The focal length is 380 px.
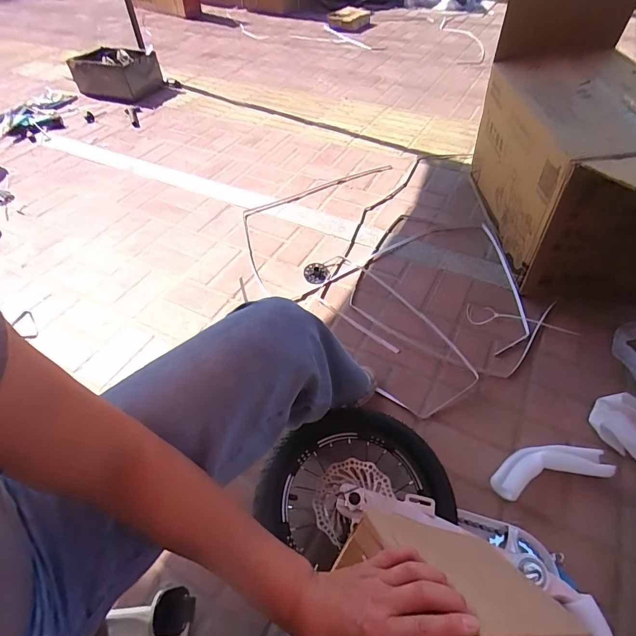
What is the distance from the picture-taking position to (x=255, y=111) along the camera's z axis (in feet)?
5.848

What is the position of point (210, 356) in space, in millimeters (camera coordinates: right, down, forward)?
(-115, 42, 410)

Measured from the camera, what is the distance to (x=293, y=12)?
58.84 inches

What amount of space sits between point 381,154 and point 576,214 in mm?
888

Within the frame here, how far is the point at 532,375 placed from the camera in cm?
91.2

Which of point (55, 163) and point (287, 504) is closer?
point (287, 504)

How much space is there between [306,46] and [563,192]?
1770 millimetres

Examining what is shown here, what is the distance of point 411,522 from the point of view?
0.579 m

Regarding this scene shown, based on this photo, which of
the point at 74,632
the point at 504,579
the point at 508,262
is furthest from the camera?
the point at 508,262

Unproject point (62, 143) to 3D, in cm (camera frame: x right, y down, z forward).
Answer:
(-112.3, -76.8, 168.4)

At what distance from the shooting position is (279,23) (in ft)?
6.138

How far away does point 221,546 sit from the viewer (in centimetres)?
34.0

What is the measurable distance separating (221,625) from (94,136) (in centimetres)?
199.8

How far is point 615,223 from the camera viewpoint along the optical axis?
859mm

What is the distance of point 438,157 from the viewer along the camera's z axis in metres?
1.501

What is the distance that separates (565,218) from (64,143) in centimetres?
193.2

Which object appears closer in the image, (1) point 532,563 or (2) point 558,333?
(1) point 532,563

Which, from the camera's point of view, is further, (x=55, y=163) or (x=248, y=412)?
(x=55, y=163)

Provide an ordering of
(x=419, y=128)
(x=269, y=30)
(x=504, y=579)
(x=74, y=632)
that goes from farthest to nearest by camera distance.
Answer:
1. (x=269, y=30)
2. (x=419, y=128)
3. (x=504, y=579)
4. (x=74, y=632)

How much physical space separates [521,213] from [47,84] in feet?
7.890

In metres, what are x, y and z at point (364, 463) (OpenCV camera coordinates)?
(0.081, 0.252, 0.663)

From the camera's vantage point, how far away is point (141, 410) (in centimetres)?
39.9

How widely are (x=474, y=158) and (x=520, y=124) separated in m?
0.323
